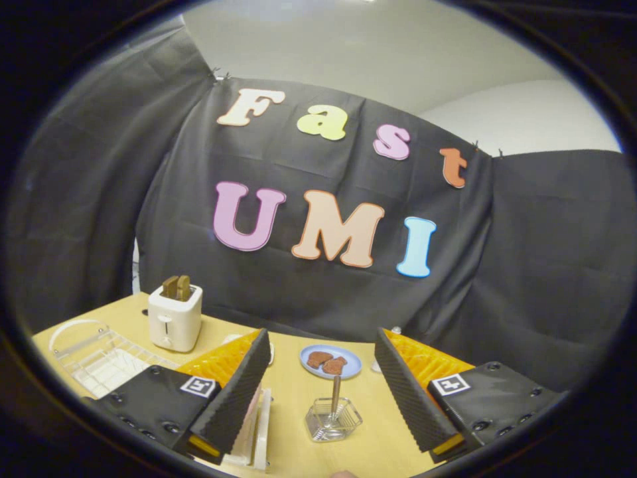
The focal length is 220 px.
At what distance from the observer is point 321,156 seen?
89.9cm

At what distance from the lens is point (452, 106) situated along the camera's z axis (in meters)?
1.465

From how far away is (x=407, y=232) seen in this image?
3.060 ft

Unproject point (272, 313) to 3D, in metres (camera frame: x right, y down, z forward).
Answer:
(-0.198, 0.357, 0.858)

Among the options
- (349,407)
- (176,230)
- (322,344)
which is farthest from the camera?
(176,230)

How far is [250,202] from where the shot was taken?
863mm

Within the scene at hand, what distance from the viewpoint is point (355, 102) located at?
3.035 feet

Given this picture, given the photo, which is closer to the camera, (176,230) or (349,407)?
(349,407)

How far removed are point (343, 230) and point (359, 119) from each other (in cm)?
66.2

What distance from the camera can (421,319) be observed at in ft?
2.963

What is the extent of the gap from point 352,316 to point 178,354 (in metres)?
0.717

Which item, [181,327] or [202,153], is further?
[202,153]

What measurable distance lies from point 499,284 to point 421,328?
0.468 m

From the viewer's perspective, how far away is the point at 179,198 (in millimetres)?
821

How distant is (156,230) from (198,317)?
1.860 feet

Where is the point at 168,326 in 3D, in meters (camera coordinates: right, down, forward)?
(-0.392, 0.252, 0.416)

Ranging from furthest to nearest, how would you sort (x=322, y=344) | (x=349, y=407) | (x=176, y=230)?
(x=176, y=230)
(x=322, y=344)
(x=349, y=407)

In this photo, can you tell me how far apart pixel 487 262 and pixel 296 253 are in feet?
3.108

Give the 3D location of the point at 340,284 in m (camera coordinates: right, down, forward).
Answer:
(0.089, 0.218, 0.888)

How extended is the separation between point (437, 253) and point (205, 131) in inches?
52.15

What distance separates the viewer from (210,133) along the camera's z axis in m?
0.841

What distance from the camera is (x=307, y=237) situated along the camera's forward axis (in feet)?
2.894

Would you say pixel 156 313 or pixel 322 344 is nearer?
pixel 156 313
